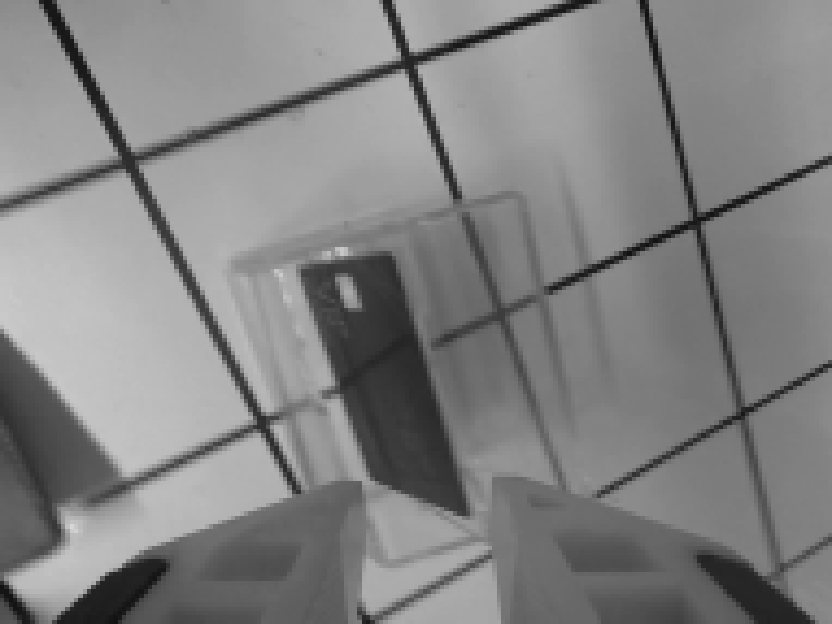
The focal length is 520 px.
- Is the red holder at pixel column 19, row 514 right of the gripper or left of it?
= left
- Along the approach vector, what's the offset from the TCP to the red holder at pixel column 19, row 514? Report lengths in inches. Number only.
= 1.9
